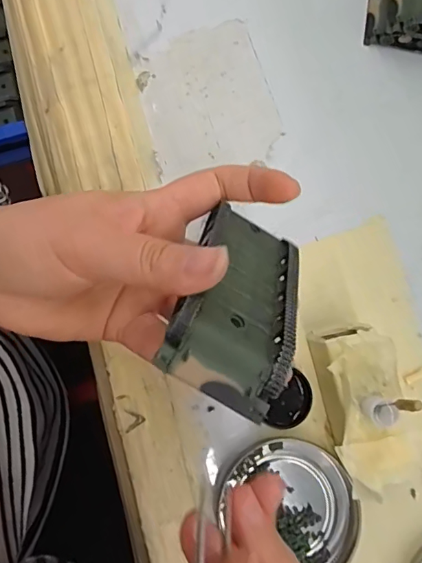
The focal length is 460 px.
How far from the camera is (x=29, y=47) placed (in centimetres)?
28.1

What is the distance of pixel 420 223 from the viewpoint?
0.314 meters

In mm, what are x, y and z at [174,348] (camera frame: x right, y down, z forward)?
(-13, 21, 160)

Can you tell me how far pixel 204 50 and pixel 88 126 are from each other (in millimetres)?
97

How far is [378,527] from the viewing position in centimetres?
30.5

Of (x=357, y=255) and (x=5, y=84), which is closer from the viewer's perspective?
(x=357, y=255)

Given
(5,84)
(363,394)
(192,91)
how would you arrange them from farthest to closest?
(5,84) > (192,91) > (363,394)

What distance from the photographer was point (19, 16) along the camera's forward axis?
0.925 feet

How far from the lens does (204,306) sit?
16.7 centimetres

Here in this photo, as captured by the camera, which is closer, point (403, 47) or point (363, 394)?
point (363, 394)

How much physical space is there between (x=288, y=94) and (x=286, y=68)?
1.9 cm

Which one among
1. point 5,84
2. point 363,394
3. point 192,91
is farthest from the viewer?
point 5,84

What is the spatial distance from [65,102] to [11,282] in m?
0.151

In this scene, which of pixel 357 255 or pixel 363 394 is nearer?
pixel 363 394

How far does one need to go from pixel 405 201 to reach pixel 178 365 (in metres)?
0.223

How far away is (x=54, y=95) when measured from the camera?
27.9cm

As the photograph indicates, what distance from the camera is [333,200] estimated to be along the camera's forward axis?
0.308m

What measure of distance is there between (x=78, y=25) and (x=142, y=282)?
22.2 centimetres

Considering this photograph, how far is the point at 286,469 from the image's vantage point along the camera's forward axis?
0.968 ft

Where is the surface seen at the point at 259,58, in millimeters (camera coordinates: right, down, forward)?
(33, -157, 306)

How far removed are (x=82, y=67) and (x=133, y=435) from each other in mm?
235

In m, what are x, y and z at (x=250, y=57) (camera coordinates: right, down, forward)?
(0.027, -0.157, 0.305)

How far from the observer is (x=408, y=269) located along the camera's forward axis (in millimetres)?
310
